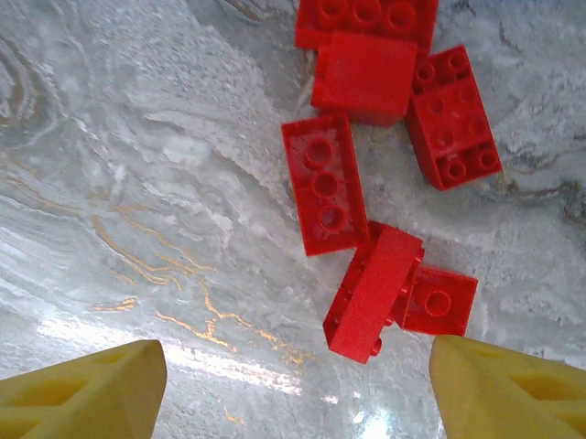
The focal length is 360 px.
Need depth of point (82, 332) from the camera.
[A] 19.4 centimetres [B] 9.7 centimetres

[A] 19.4 centimetres

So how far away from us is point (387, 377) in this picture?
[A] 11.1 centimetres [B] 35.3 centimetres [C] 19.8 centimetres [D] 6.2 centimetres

[C] 19.8 centimetres

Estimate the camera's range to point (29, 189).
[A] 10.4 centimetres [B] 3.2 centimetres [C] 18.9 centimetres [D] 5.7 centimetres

[C] 18.9 centimetres

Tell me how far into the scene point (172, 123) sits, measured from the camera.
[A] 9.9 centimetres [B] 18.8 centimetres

[B] 18.8 centimetres

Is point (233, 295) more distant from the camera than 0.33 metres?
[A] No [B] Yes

[A] No

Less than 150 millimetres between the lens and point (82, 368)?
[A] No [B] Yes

[B] Yes

